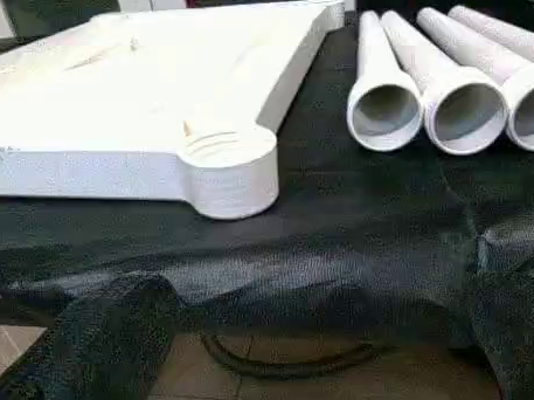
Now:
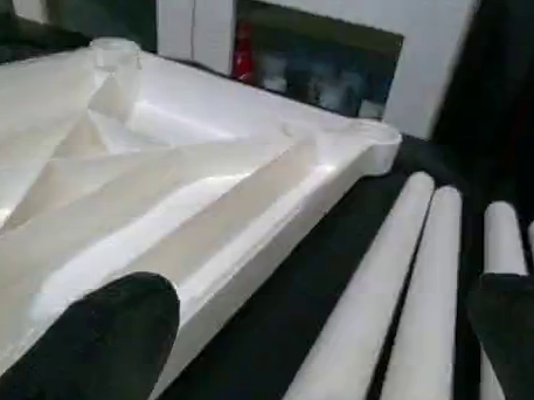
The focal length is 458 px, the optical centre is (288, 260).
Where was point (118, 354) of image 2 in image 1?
on the gripper
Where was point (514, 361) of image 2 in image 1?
on the gripper
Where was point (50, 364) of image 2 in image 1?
on the gripper
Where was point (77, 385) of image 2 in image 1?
on the gripper
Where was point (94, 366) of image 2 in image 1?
on the gripper
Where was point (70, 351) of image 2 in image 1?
on the gripper
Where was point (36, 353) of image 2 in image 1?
on the gripper
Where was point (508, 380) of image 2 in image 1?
on the gripper
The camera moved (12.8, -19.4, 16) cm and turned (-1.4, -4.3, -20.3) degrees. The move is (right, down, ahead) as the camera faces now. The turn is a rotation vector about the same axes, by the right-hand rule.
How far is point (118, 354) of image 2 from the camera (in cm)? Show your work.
In image 1: it moves with the camera, so can't triangulate
Estimated depth ≈ 7.6 cm
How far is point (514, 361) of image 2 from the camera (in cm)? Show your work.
In image 1: it moves with the camera, so can't triangulate
Estimated depth ≈ 8.8 cm
